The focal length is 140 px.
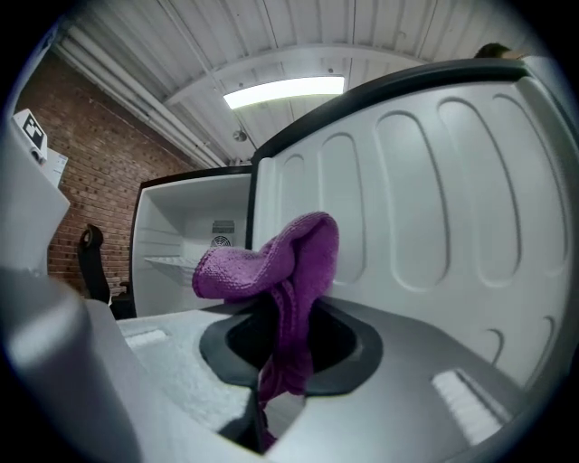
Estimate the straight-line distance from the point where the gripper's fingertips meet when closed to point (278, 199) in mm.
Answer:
110

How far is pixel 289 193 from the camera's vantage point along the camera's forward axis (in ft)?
0.511

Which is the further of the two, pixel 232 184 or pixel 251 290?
pixel 232 184

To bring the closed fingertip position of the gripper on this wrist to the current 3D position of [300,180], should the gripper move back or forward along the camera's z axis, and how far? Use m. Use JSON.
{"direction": "forward", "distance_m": 0.040}

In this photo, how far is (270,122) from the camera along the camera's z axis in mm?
1572

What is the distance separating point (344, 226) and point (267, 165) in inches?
5.34

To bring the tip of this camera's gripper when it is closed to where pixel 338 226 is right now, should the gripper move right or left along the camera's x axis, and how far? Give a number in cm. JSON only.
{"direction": "right", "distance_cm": 4.6}

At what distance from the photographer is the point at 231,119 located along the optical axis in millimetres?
1457

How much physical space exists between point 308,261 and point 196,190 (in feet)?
1.082

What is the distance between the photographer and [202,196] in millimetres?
320

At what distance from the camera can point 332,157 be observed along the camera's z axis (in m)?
0.122

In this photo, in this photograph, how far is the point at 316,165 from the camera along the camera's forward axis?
0.440ft

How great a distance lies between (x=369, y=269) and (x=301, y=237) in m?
0.057

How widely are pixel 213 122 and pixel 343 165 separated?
2269 mm

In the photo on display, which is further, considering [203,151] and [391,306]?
[203,151]

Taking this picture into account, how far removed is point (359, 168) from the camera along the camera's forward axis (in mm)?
104

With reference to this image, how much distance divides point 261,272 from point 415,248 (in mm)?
103

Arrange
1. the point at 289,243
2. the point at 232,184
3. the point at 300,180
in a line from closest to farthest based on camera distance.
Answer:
the point at 289,243 → the point at 300,180 → the point at 232,184

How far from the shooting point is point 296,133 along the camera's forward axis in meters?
0.146

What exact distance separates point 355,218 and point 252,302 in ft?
0.321

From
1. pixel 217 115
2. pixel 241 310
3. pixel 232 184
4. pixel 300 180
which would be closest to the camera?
pixel 241 310

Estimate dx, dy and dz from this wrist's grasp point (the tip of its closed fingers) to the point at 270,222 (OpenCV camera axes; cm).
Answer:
(-2.1, -6.2, 6.1)

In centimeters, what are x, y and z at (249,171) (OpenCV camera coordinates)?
(-8.6, -11.3, 24.7)

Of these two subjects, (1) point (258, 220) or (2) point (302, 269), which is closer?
(2) point (302, 269)

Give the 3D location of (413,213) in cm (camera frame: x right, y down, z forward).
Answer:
(8.3, -1.1, 7.6)

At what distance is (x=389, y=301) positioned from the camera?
8.0 cm

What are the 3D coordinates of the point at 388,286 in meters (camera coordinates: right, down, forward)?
(0.068, 0.041, 0.082)
